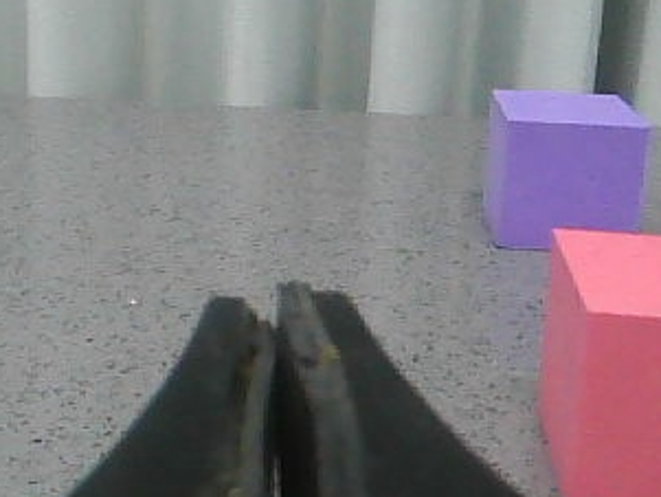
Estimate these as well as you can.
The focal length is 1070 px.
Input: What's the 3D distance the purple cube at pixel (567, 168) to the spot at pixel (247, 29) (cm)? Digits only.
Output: 28.9
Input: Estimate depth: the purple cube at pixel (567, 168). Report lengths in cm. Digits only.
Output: 47.9
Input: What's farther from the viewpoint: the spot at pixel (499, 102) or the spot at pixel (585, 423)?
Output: spot at pixel (499, 102)
